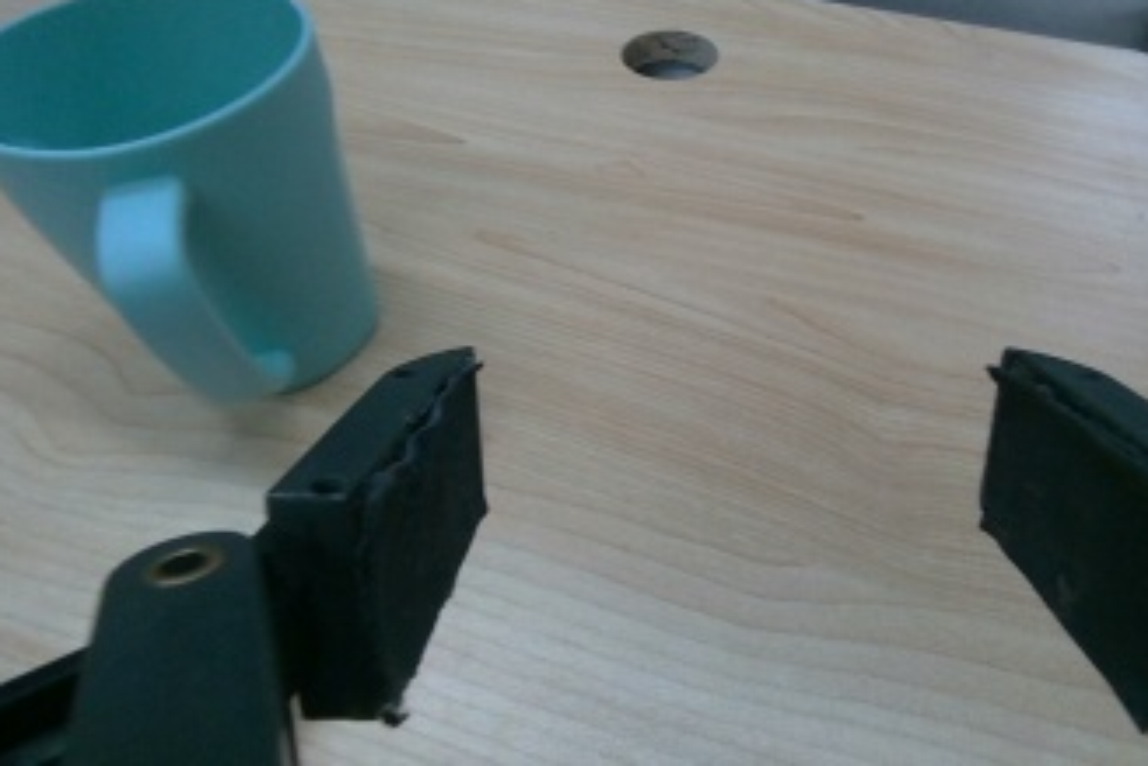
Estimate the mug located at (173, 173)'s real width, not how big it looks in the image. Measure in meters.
Something like 0.084 m.

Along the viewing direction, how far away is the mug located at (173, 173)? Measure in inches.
Around 6.8 in.

